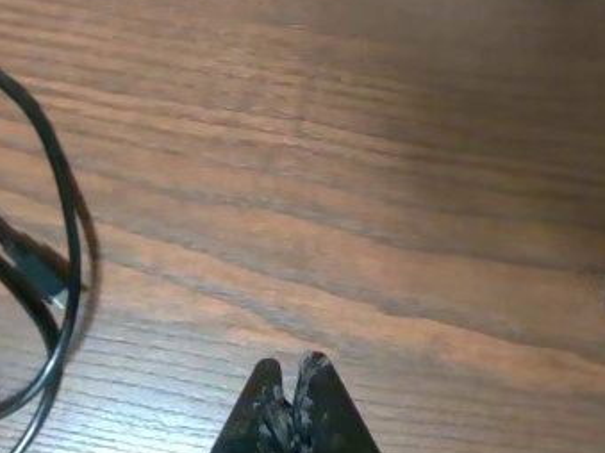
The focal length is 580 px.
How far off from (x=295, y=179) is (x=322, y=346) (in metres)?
0.07

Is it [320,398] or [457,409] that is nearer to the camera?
[320,398]

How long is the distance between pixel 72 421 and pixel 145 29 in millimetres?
162

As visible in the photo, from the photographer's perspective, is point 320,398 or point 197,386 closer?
point 320,398

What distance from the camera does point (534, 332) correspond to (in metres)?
0.23

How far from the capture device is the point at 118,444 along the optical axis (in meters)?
0.23

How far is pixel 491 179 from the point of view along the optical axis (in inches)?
9.12

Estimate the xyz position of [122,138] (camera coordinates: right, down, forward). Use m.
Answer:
(-0.074, -0.036, 0.234)

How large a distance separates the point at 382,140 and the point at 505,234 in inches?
2.39

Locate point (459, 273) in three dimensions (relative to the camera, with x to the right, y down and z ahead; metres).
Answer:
(0.061, 0.018, 0.229)

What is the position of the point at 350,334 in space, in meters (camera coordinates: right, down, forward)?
(0.018, 0.042, 0.228)

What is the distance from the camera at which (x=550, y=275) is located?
0.23 m

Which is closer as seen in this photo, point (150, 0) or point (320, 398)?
point (320, 398)

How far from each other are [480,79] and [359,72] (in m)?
0.05

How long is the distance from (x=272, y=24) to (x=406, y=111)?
0.216ft

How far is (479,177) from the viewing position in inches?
9.13

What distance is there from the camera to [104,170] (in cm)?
23.4

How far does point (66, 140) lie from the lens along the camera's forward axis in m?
0.23

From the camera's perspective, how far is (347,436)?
2.79 inches

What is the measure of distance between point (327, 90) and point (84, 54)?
0.10 m

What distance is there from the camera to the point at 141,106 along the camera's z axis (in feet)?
0.77
